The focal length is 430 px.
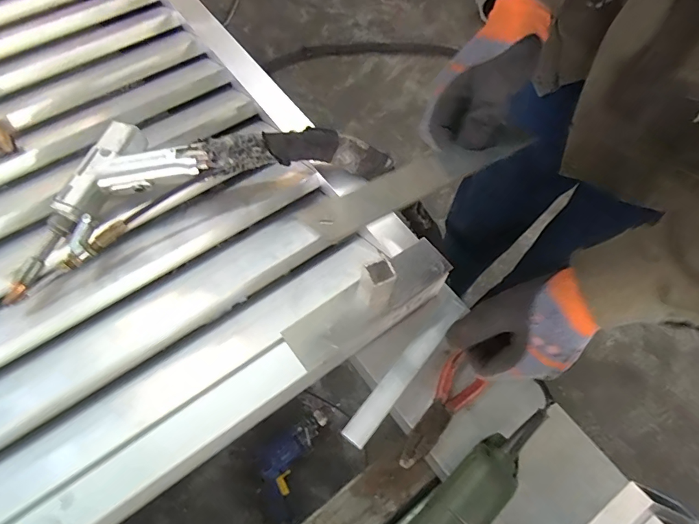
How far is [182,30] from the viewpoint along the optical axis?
687mm

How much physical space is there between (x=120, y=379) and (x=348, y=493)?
280mm

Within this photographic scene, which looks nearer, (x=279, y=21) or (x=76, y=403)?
(x=76, y=403)

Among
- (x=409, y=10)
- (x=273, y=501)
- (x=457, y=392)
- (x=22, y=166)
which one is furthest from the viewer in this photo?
(x=409, y=10)

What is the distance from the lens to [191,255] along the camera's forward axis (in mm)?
509

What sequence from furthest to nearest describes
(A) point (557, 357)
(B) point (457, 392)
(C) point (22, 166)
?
(C) point (22, 166), (B) point (457, 392), (A) point (557, 357)

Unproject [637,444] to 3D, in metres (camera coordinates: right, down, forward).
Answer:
(0.733, 0.466, 1.083)

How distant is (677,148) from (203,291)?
51.1cm

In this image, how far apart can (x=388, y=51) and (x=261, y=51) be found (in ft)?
1.655

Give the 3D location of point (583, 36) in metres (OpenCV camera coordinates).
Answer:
(0.256, -0.246, 0.477)

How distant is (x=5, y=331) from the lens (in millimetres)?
445

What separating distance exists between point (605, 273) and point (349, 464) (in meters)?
0.868

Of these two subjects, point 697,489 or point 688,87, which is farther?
point 697,489

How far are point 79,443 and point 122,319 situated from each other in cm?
12.8

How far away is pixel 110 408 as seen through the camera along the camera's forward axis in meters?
0.434

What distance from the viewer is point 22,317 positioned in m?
0.456

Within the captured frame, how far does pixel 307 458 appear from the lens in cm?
103.4

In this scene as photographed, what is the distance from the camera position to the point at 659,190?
46.1 centimetres

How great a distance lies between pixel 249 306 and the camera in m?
0.492

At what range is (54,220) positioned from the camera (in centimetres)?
47.9

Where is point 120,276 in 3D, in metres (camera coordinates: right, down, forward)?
(-0.256, 0.016, 0.478)

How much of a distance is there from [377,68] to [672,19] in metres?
1.465

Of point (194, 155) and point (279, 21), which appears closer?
point (194, 155)
